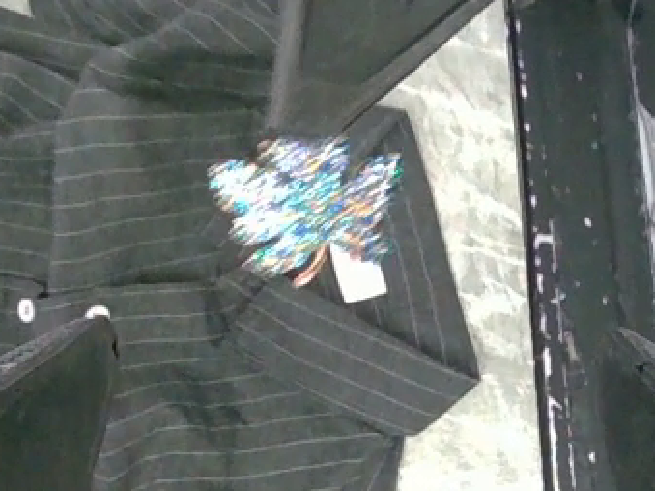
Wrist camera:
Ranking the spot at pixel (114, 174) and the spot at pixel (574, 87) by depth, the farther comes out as the spot at pixel (574, 87).
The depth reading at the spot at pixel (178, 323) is 0.390 metres.
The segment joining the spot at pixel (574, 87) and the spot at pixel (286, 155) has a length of 0.305 metres.
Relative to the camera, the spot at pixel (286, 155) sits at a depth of 0.183 metres.
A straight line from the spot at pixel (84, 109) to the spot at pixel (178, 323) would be 0.104 metres long.
